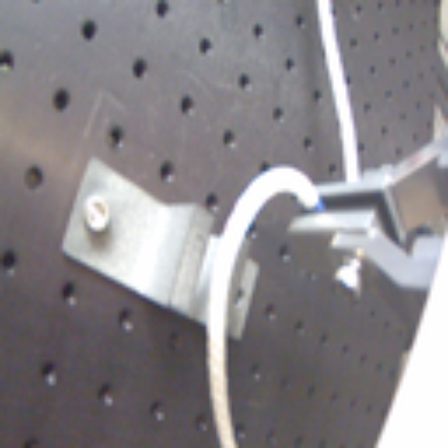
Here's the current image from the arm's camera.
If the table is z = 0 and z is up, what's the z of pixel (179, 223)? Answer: 2.0 cm
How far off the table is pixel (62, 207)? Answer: 0.0 cm
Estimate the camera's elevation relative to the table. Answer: 13.8 cm
